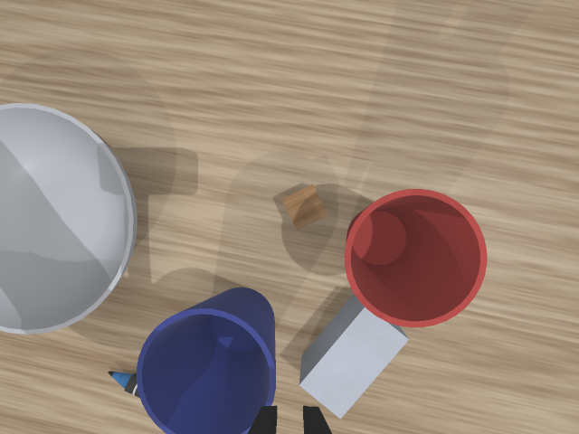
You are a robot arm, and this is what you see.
(1) How far is the block @ x=348, y=356 from where the picture was taken (centimetres)? Format: JSON
Solution: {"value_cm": 23.1}
(2) For the log: distance between the bowl @ x=59, y=220 and pixel x=503, y=156 (centimetres)? Format: JSON
Solution: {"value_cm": 33.7}
(3) Can you tell how far the cube @ x=304, y=207 is from the camera (centimetres)? Format: JSON
Solution: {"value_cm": 24.9}
(4) Distance, the cube @ x=304, y=207 to the cup @ x=210, y=365 (centimetres)? Format: JSON
Solution: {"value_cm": 12.6}
